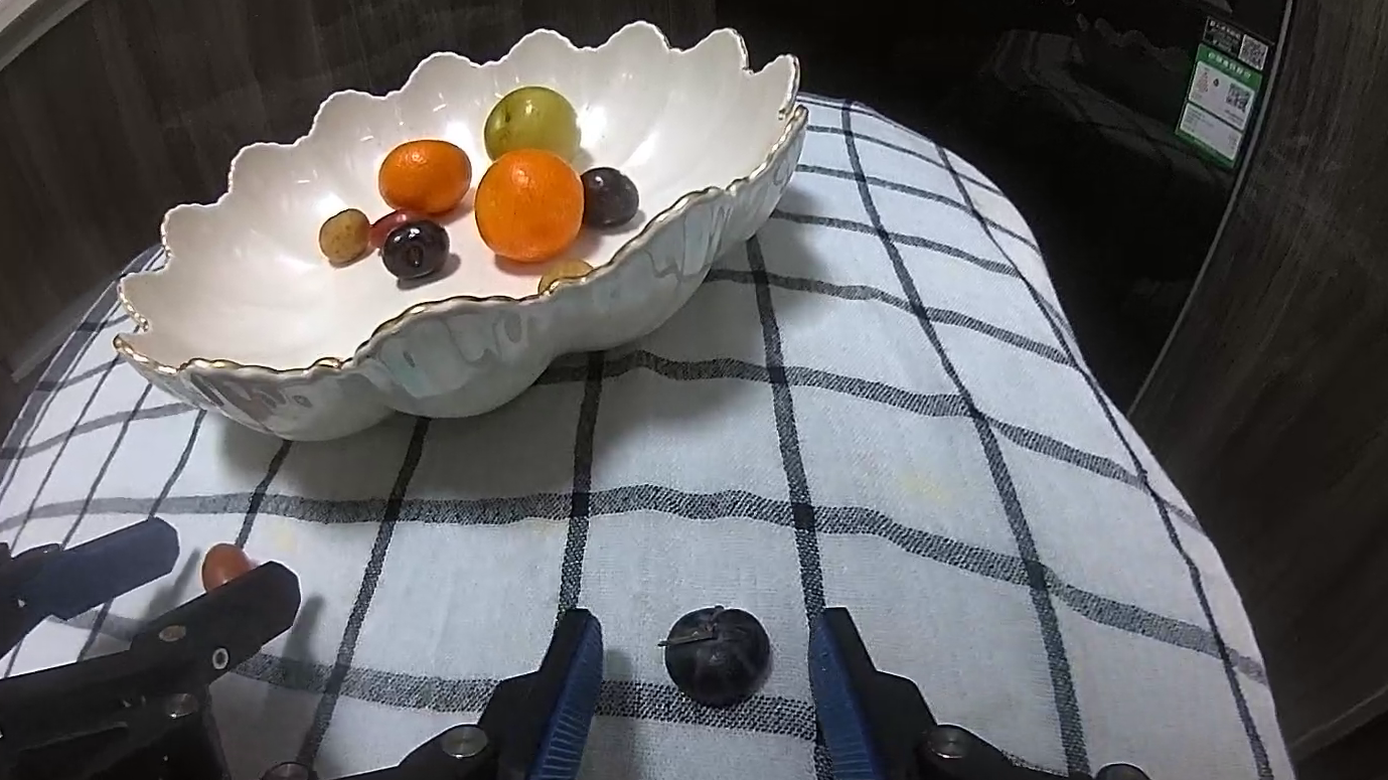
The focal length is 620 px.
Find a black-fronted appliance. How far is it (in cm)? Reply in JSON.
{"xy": [996, 56], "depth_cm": 35.1}
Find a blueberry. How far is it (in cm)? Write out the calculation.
Position in the image: (718, 654)
Edges: (668, 673), (769, 640)
Apparent size = √((769 - 668)² + (673 - 640)²) = 106 px
Actual size ≈ 2.3 cm
Depth = focal length × actual size / apparent size = 620 × 2.3 / 106 = 13.5 cm
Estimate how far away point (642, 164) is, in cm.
27.3
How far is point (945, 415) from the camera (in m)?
0.171
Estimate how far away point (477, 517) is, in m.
0.165
